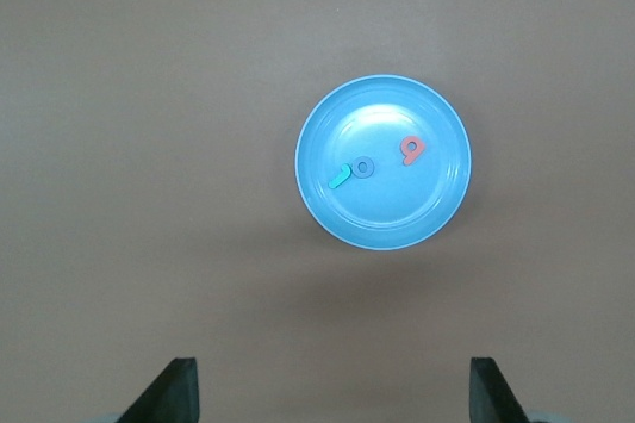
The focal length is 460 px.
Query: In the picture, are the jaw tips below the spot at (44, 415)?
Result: No.
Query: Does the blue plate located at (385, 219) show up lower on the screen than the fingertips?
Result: No.
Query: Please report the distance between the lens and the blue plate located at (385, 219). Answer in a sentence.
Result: Relative to the camera, the blue plate located at (385, 219) sits at a depth of 54.1 cm.
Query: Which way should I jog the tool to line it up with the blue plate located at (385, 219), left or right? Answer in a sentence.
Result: Measured against the claw, the blue plate located at (385, 219) lies right.
